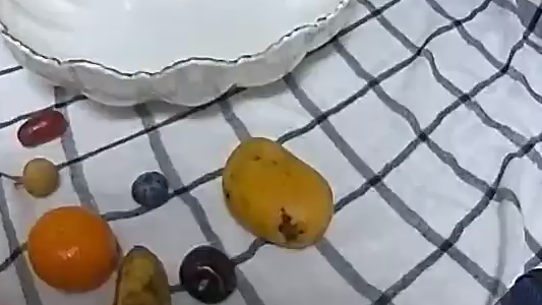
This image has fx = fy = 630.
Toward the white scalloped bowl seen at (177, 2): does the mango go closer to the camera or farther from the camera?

Farther

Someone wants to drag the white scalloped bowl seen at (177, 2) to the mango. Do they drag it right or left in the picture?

Right

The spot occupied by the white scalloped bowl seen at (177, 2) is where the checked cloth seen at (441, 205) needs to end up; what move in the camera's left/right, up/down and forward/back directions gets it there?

Left: 17.1 cm, up: 14.1 cm and forward: 17.4 cm

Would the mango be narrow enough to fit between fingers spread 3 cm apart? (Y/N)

N

